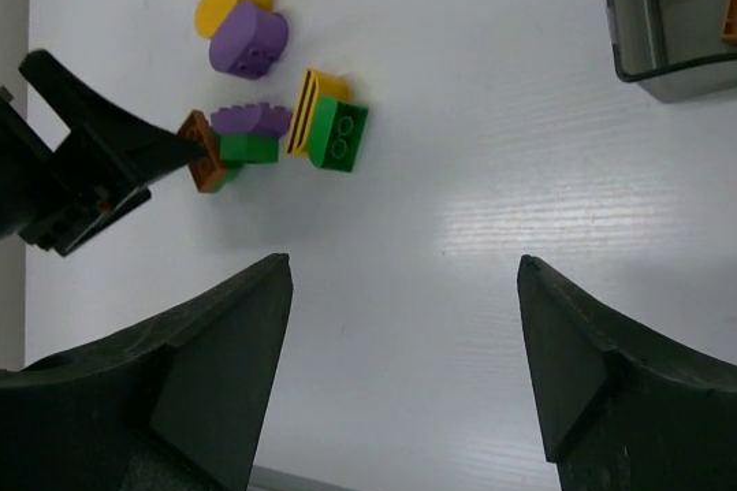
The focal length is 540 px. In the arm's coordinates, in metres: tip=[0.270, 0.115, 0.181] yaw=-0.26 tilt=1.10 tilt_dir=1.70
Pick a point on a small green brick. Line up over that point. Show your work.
Small green brick: at (339, 121)
Spot straight below the gripper: (597, 261)
Offset right in the picture ≈ -0.158 m
Offset up in the picture ≈ 0.089 m
Picture right, in the arm's axes = (cos(yaw), sin(yaw)) = (cos(-0.26), sin(-0.26)) = (0.966, -0.257)
Picture up, in the arm's axes = (-sin(yaw), cos(yaw)) = (0.257, 0.966)
Move = offset right × picture right + offset up × picture up = -0.158 × (0.966, -0.257) + 0.089 × (0.257, 0.966) = (-0.130, 0.127) m
New position = tip + move = (0.270, 0.115) + (-0.130, 0.127) = (0.140, 0.242) m
Length of the move = √((-0.130)² + 0.127²) = 0.182 m
Already lined up (within 0.02 m)? 0.182 ≥ 0.02, so no
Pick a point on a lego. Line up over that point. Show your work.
Lego: at (252, 37)
Spot straight below the gripper: (597, 261)
Offset right in the picture ≈ -0.240 m
Offset up in the picture ≈ 0.163 m
Picture right, in the arm's axes = (cos(yaw), sin(yaw)) = (cos(-0.26), sin(-0.26)) = (0.966, -0.257)
Picture up, in the arm's axes = (-sin(yaw), cos(yaw)) = (0.257, 0.966)
Move = offset right × picture right + offset up × picture up = -0.240 × (0.966, -0.257) + 0.163 × (0.257, 0.966) = (-0.190, 0.219) m
New position = tip + move = (0.270, 0.115) + (-0.190, 0.219) = (0.080, 0.334) m
Length of the move = √((-0.190)² + 0.219²) = 0.290 m
Already lined up (within 0.02 m)? 0.290 ≥ 0.02, so no
